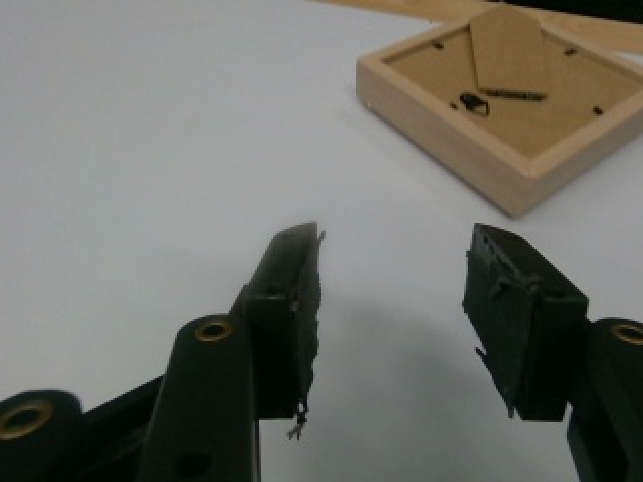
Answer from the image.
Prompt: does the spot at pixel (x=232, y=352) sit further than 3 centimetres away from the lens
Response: Yep

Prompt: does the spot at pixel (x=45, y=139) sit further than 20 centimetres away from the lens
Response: Yep

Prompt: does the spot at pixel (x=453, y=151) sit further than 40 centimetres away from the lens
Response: Nope

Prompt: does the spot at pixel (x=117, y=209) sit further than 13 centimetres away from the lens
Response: Yep

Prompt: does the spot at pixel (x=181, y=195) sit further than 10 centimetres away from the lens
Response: Yep

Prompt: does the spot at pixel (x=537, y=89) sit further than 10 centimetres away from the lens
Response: Yep

